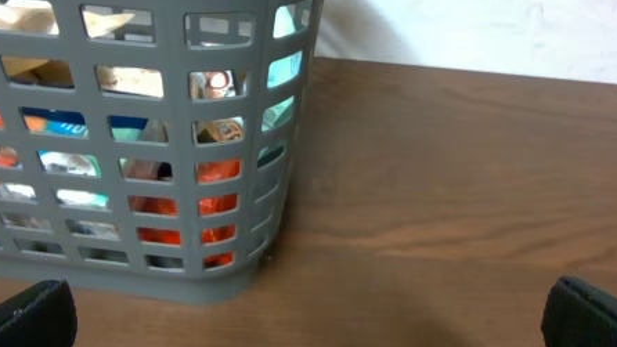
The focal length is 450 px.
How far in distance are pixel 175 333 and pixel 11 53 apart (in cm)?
17.7

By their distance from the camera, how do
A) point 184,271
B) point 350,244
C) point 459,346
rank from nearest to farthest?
point 184,271 → point 459,346 → point 350,244

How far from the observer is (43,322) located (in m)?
0.085

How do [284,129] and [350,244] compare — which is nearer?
[284,129]

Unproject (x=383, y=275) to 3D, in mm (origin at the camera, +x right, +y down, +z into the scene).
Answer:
(52, 71, 314)

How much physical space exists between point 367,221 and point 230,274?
127 mm

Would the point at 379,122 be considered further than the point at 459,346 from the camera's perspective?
Yes

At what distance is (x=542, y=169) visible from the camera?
0.432 m

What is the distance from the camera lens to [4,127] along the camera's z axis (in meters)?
0.185

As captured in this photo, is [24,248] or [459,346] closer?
[24,248]

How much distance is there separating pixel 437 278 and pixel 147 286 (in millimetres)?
192

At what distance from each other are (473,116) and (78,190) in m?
0.424

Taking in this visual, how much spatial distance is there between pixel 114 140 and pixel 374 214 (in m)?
0.228

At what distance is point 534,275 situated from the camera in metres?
0.324

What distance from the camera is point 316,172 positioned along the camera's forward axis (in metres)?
0.401

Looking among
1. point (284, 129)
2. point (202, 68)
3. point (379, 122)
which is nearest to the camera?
point (202, 68)

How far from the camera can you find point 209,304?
28.5 cm

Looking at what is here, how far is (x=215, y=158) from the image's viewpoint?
7.56 inches

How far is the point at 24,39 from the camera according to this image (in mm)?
155

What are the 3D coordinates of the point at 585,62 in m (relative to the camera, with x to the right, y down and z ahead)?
(0.375, -0.150, 0.597)

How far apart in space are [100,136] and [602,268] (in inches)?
13.77

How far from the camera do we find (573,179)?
16.67 inches

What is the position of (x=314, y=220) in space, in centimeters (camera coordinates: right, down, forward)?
(0.5, 3.6, 35.2)
